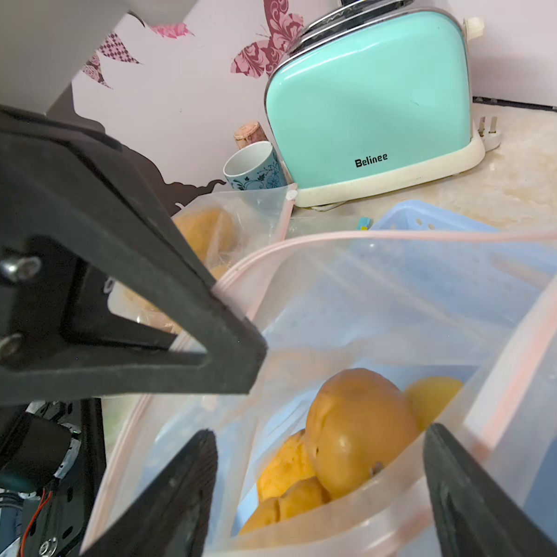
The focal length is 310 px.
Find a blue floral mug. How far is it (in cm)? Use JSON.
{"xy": [252, 171], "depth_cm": 42.4}
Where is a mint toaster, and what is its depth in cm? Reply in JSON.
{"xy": [372, 126], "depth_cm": 38.5}
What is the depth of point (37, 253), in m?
0.079
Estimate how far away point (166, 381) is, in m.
0.091
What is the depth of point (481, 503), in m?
0.070
